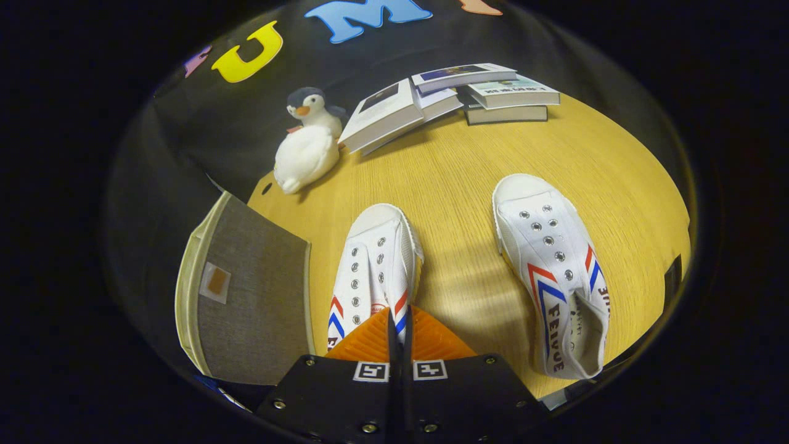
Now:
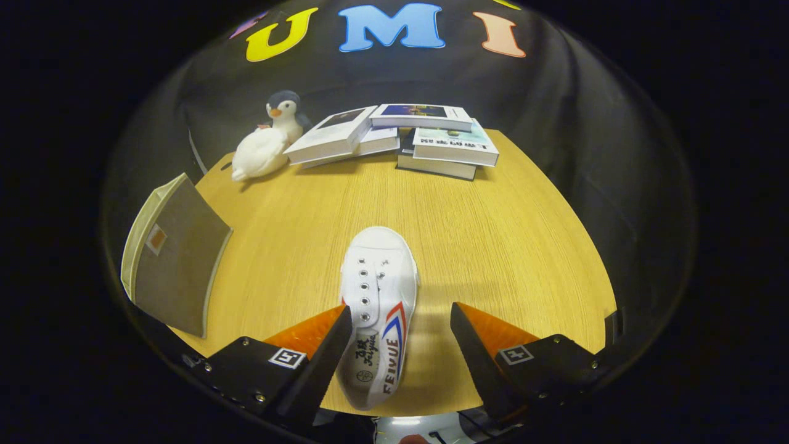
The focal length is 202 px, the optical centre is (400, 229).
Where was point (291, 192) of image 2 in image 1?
[365, 180]
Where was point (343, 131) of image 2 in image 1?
[397, 102]
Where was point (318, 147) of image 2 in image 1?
[381, 123]
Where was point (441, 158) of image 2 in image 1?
[512, 104]
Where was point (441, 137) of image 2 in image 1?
[500, 87]
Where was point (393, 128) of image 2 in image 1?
[445, 89]
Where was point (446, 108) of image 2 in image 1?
[478, 65]
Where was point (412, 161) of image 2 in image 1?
[484, 114]
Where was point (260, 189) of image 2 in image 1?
[323, 191]
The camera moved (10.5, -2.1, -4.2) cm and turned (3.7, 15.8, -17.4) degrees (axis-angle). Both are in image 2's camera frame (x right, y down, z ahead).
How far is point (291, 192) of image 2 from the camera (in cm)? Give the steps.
In image 1: (365, 180)
Lens distortion: too large to triangulate
Depth by eye ≈ 38.0 cm
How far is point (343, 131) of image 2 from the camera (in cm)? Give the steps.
In image 1: (397, 102)
Lens distortion: too large to triangulate
Depth by eye ≈ 36.5 cm
